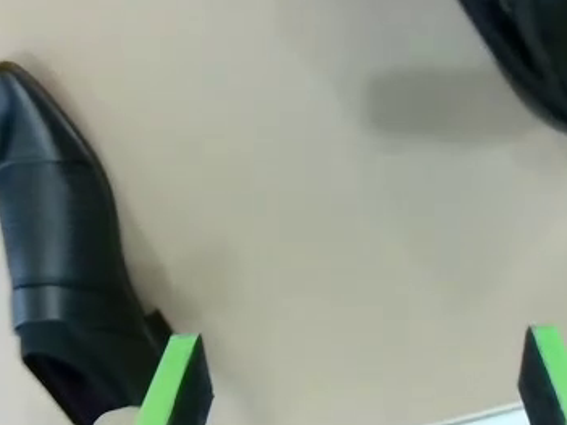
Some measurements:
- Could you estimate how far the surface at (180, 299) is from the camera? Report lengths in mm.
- Around 395 mm.
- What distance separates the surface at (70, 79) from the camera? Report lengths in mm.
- Around 352 mm.
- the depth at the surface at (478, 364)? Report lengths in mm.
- Around 346 mm.
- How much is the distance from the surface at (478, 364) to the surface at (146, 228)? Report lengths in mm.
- Around 230 mm.
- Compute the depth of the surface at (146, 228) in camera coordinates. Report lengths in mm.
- Around 380 mm.
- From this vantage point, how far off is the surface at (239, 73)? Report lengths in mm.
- Around 316 mm.
